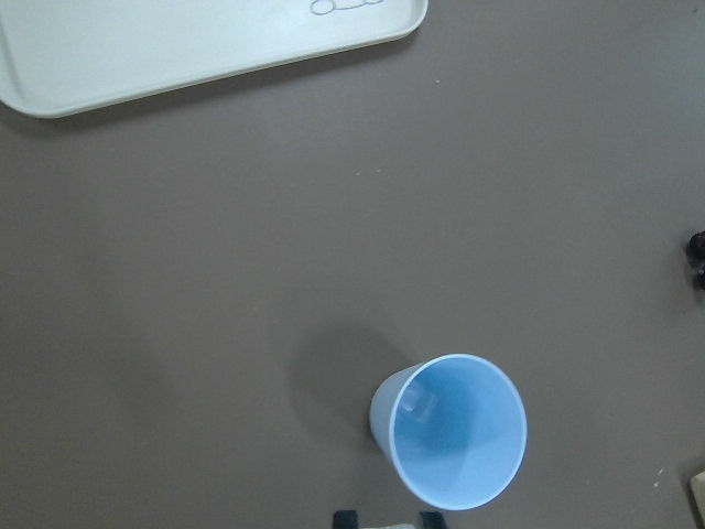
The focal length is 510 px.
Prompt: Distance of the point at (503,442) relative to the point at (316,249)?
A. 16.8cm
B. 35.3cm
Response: A

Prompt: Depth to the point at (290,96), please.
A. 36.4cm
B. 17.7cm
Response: A

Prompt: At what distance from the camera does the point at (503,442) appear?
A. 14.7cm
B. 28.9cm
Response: B

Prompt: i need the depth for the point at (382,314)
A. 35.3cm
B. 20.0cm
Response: A

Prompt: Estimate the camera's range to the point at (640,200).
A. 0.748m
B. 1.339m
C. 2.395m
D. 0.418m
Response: D

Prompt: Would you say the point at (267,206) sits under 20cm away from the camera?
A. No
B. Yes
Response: A

